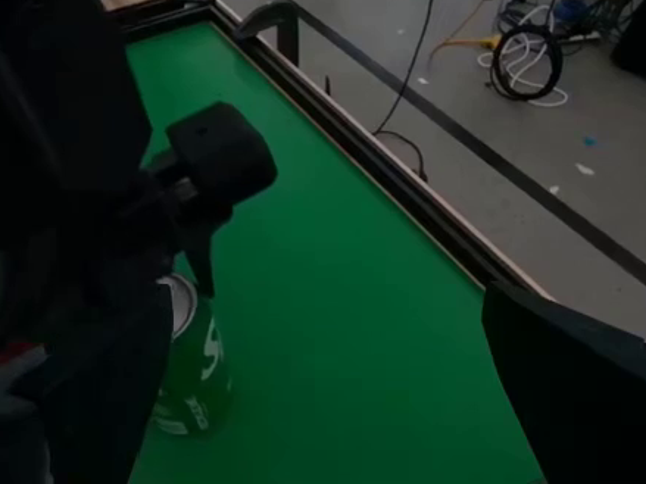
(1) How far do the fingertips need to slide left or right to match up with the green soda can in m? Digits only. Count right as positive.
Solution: -0.063
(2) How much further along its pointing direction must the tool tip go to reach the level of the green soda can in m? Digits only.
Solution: 0.148
